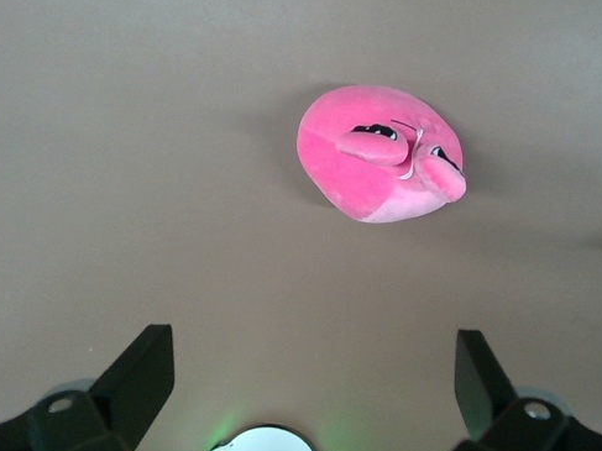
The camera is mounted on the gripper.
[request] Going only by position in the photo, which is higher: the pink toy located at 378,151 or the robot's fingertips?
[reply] The pink toy located at 378,151.
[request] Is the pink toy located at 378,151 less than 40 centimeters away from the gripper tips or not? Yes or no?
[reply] Yes.
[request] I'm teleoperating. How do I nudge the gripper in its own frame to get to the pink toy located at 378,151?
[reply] 4.0 centimeters right; 6.3 centimeters up; 26.0 centimeters forward.
